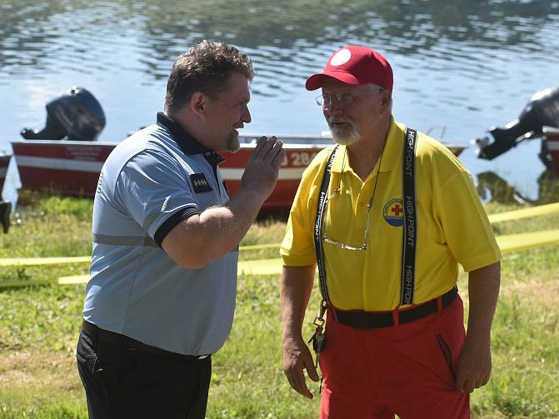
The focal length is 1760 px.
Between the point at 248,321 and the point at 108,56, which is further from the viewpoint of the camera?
the point at 108,56

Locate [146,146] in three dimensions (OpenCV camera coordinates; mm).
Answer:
(-466, -221, 6143)

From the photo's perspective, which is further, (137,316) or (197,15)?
(197,15)

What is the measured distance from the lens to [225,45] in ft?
20.9

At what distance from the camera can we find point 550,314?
13996 mm

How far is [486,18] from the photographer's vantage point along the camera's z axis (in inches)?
2877

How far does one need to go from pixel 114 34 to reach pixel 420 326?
184 ft

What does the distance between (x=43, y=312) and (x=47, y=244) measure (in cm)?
582

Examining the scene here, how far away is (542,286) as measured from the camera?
15.9 metres

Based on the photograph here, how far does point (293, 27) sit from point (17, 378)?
53003 mm

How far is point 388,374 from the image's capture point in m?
6.98

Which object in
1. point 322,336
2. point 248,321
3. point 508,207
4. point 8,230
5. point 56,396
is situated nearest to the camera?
point 322,336

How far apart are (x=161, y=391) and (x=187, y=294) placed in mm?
400

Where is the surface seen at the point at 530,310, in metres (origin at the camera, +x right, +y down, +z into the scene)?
(2.02, 0.81, 14.11)

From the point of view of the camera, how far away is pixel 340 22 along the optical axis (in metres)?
67.3

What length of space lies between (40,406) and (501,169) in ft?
84.1

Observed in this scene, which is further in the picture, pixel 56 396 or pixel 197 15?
pixel 197 15

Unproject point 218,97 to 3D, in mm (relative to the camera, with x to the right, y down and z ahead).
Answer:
(-219, -401, 6317)

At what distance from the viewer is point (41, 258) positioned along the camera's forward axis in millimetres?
18356

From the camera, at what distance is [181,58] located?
637cm

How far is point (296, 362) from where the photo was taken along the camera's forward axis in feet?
24.1

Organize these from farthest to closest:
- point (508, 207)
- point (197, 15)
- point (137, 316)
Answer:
point (197, 15) → point (508, 207) → point (137, 316)

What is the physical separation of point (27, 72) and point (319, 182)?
42.8 m
